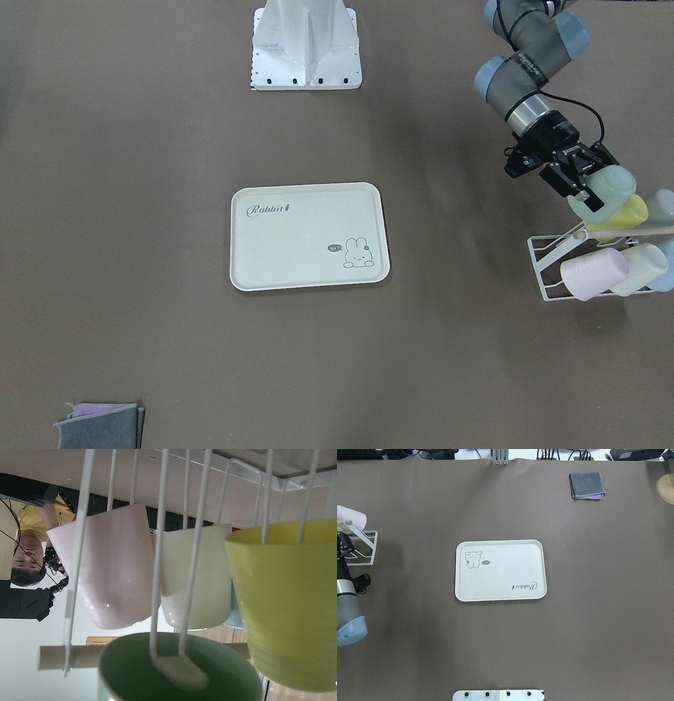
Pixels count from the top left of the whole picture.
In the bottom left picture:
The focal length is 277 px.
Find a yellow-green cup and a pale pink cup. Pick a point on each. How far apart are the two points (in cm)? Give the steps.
Yellow-green cup: pixel (286, 603), depth ≈ 13.4 cm
Pale pink cup: pixel (108, 574), depth ≈ 18.3 cm
Gap across the image ≈ 9.4 cm
Depth gap = 18.3 - 13.4 = 4.9 cm
Total distance = √(gap across the image² + depth gap²) = √(9.4² + 4.9²) = 10.6 cm
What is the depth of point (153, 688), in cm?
15.1
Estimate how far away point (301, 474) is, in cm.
28.2
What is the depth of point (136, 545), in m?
0.188
